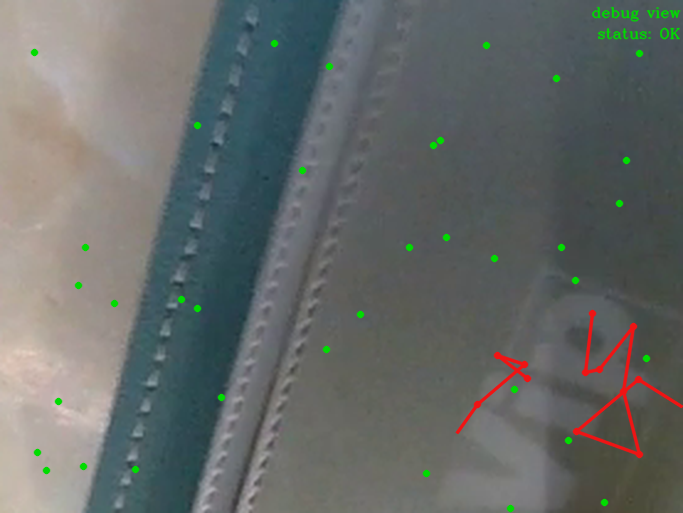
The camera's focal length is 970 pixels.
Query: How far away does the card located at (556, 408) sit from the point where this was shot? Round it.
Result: 9 cm.
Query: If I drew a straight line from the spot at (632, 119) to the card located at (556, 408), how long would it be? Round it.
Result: 3 cm.
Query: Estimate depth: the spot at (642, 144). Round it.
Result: 9 cm.
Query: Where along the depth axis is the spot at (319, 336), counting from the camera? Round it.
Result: 9 cm.
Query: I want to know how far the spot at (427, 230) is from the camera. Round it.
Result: 9 cm.
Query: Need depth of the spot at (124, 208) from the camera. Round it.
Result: 10 cm.
